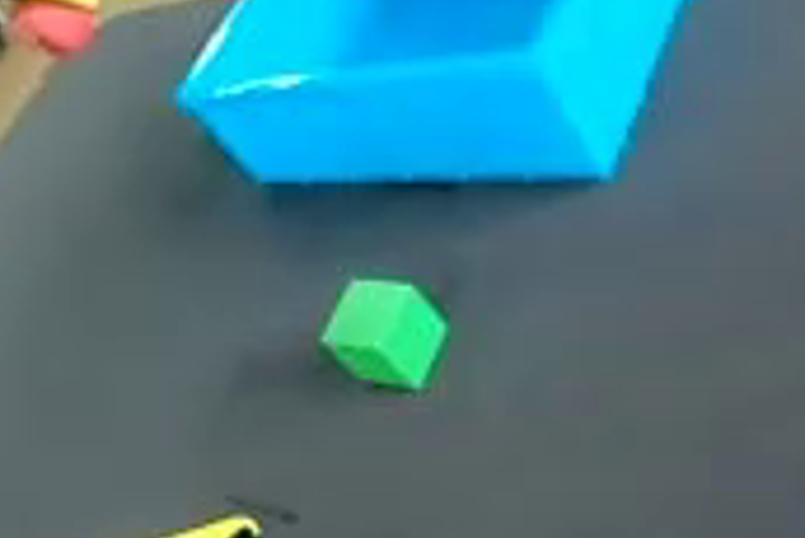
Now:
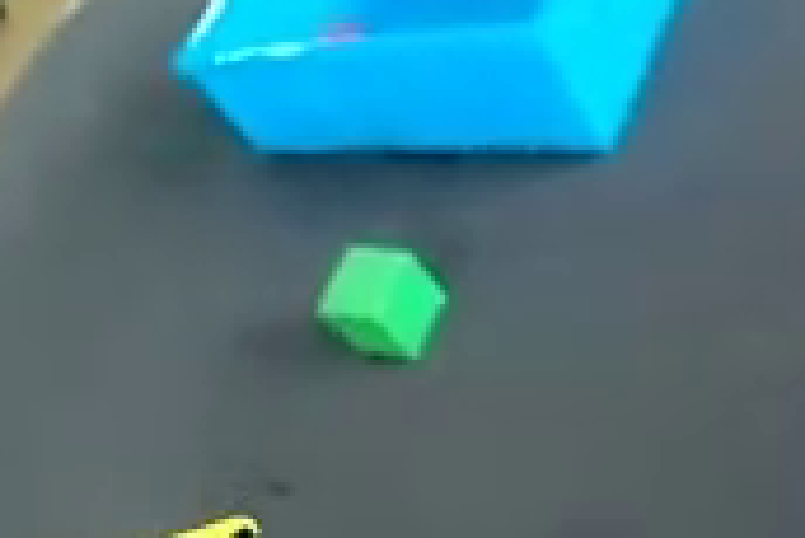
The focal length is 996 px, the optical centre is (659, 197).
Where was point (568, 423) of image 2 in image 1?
[569, 446]
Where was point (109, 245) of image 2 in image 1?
[113, 275]
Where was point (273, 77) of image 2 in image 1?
[274, 108]
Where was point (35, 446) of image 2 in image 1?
[41, 475]
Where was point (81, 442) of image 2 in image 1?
[88, 470]
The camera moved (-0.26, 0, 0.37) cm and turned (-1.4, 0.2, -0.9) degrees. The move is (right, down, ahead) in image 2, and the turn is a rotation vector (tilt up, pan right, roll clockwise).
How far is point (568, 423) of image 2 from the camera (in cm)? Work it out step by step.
In image 1: (569, 446)
Lens distortion: small
Corrected for the turn = (569, 446) rotated by (1.4, -0.2, 0.9) degrees = (562, 419)
Shift in x = 562 - 568 = -6 px, too small to triangulate
Depth by eye ≈ 32.4 cm
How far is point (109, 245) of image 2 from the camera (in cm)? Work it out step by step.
In image 1: (113, 275)
Lens distortion: too large to triangulate
Depth by eye ≈ 49.6 cm
